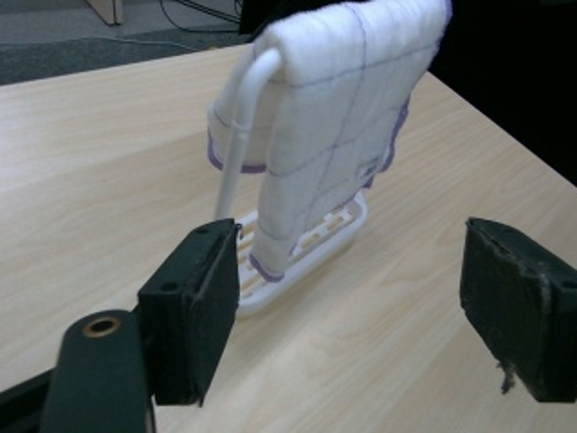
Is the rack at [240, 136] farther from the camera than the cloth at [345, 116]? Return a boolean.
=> False
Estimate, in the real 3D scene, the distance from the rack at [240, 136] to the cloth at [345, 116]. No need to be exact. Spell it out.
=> Fifty-seven millimetres.
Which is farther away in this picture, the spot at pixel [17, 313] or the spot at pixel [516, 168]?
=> The spot at pixel [516, 168].
